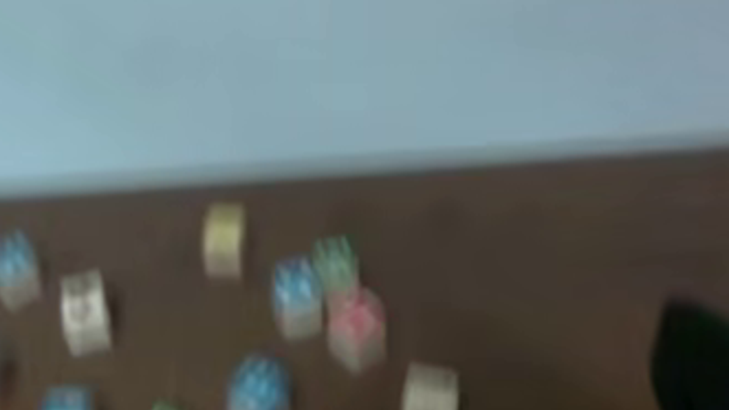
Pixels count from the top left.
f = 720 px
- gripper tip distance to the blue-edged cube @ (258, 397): 38 cm.
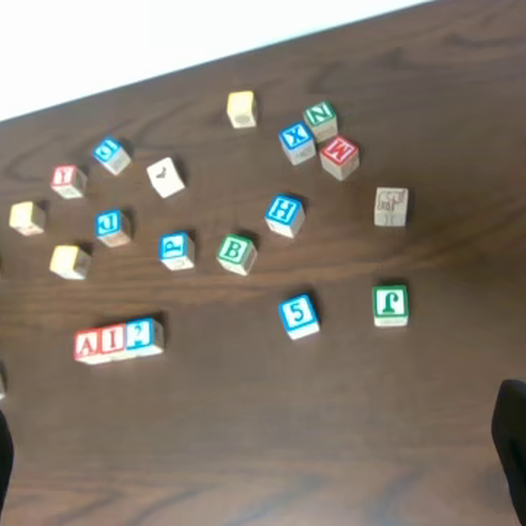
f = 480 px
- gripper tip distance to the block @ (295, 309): 36 cm.
